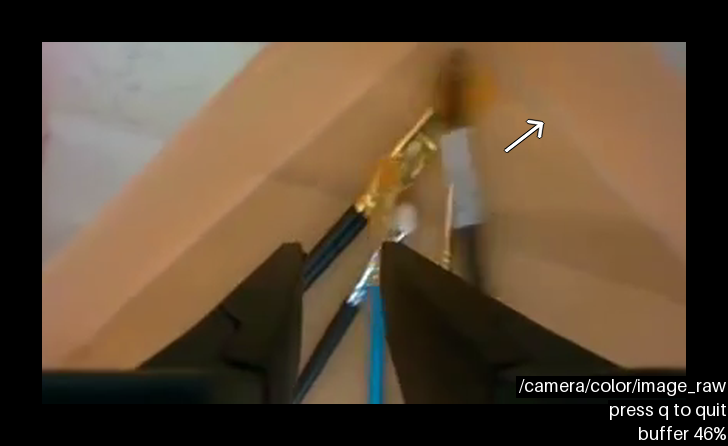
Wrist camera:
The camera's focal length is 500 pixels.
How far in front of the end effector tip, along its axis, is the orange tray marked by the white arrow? 5.6 centimeters
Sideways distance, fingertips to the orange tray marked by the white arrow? right: 6.6 centimeters
